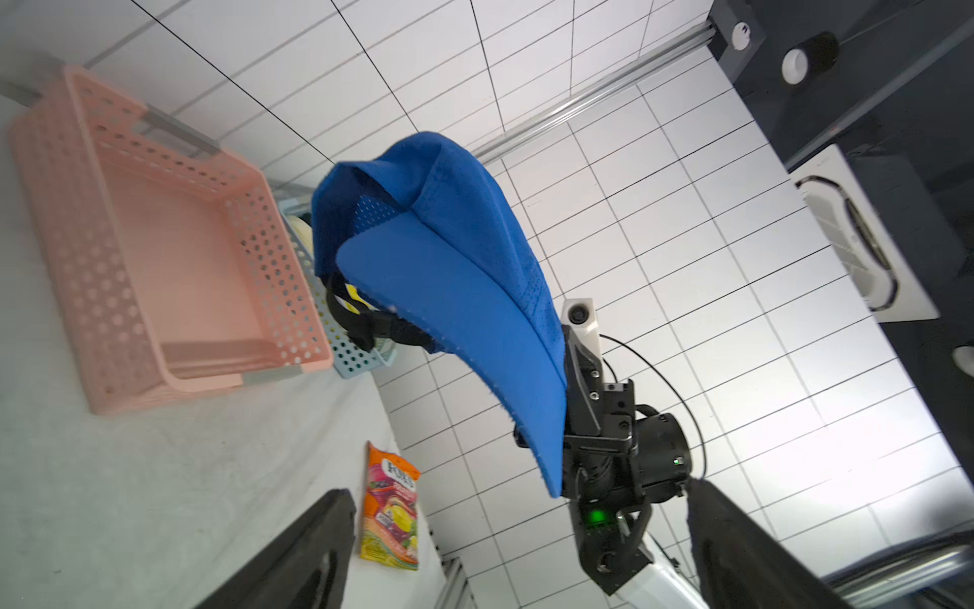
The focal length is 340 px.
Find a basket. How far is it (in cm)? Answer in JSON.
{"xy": [158, 252], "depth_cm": 38.8}
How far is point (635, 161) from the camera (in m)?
0.731
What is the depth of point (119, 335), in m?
0.270
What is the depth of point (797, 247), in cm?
66.9
